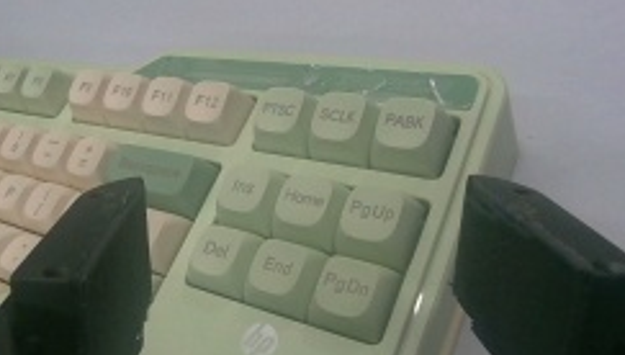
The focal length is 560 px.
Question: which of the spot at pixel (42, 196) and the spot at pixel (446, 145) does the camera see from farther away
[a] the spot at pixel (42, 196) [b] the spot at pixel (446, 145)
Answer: a

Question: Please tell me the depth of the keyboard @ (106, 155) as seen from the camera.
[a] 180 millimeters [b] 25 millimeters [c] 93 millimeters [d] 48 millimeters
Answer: a

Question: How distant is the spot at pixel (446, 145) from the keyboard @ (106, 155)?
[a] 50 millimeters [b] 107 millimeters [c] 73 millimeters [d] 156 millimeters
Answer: b

